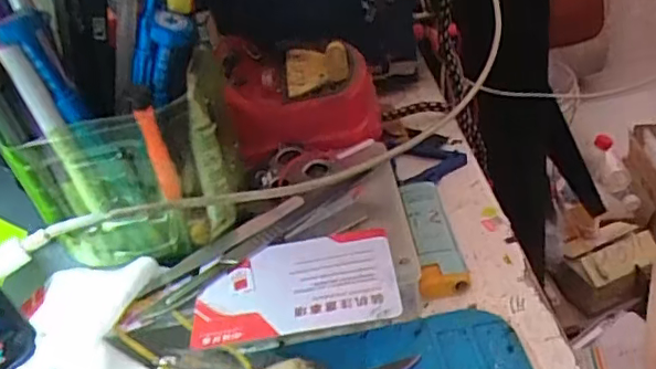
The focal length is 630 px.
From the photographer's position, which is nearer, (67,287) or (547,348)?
(547,348)

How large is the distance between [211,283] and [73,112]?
0.089 meters

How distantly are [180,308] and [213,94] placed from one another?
115 millimetres

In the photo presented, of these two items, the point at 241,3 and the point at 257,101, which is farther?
the point at 241,3

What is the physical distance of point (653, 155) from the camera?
154.9 cm

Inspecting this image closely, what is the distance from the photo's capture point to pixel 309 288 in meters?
0.259

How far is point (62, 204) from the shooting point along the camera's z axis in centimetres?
26.8

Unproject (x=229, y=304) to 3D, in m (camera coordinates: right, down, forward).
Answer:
(-0.041, 0.050, 0.260)

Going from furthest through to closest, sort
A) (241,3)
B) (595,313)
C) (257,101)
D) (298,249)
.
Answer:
(595,313)
(241,3)
(257,101)
(298,249)

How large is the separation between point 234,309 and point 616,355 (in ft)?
3.365

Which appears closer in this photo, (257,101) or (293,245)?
(293,245)

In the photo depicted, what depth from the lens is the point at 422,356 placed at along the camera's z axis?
0.836 ft

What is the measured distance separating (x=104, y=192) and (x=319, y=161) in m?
0.111

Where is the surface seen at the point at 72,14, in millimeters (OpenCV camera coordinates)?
(-97, -64, 239)

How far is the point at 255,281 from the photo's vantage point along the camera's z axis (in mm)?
268

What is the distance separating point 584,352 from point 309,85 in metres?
0.961

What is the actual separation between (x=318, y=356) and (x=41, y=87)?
15.1 centimetres

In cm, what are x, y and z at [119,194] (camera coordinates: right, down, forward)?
(-8.7, 0.4, 26.3)

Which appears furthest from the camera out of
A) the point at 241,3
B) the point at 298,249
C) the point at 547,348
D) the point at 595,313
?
the point at 595,313

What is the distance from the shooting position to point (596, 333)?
3.781 feet

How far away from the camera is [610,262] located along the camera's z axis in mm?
1275

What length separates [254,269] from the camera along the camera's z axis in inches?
10.80

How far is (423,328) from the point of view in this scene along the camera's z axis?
0.268m
